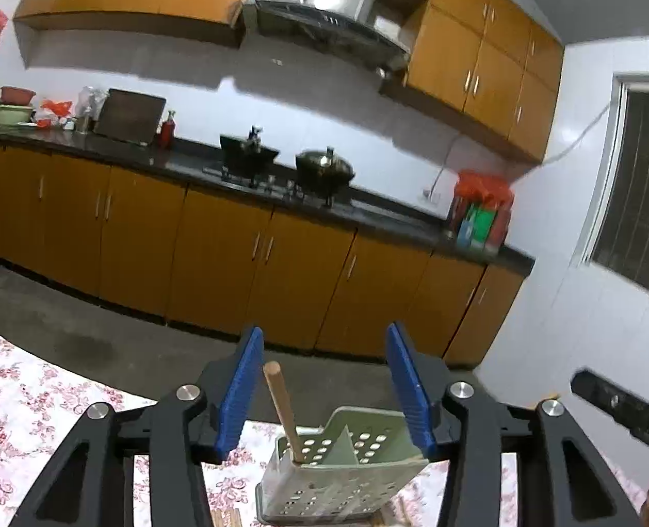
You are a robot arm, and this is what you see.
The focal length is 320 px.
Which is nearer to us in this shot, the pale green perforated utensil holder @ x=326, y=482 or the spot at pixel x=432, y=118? pale green perforated utensil holder @ x=326, y=482
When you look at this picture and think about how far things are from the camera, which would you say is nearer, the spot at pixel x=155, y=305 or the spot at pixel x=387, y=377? spot at pixel x=155, y=305
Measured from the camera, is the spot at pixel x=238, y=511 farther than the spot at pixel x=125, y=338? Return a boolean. False
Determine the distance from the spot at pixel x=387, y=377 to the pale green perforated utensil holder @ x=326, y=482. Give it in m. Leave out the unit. 1.56
